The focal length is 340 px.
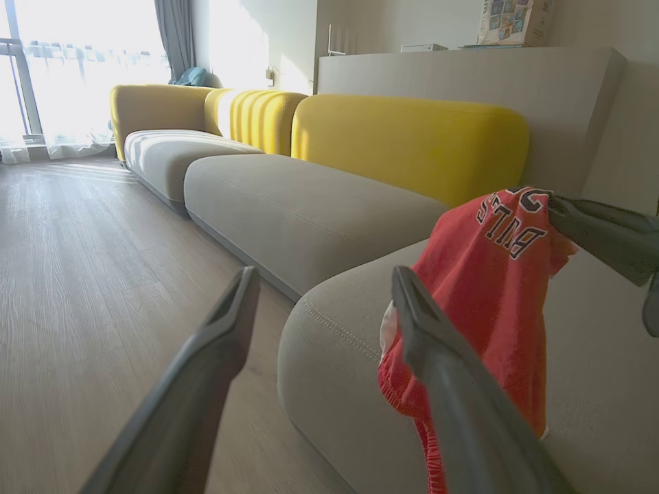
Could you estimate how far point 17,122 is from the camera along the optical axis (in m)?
2.915

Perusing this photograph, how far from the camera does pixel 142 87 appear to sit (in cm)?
252.3

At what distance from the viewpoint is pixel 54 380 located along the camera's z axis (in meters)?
0.804

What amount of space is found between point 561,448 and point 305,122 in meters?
1.763

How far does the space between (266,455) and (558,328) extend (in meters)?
0.576

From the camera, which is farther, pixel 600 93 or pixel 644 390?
pixel 600 93

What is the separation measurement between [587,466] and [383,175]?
122.9 centimetres

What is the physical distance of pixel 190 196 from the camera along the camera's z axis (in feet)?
5.243

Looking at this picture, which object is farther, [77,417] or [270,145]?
[270,145]

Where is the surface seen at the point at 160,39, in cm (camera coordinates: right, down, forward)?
(-176.1, -215.9, 338.1)

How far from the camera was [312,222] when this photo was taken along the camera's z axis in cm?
93.6

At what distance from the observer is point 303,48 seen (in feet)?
7.324

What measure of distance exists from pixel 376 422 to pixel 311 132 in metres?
1.588

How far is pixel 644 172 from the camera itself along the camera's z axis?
116.3 centimetres

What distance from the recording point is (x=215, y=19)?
311.5cm

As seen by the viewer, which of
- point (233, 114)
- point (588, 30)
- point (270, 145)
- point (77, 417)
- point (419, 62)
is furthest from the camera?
point (233, 114)

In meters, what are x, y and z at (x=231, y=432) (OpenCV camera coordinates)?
(-0.205, 0.388, 0.708)

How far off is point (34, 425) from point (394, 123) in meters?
1.427

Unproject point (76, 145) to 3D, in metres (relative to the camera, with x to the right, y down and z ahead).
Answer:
(-2.476, -0.991, 3.218)

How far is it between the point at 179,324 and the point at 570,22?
1807 mm

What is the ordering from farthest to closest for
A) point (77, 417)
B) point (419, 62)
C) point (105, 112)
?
point (105, 112) > point (419, 62) > point (77, 417)

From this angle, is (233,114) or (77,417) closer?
(77,417)

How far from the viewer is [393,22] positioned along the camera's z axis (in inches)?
79.37
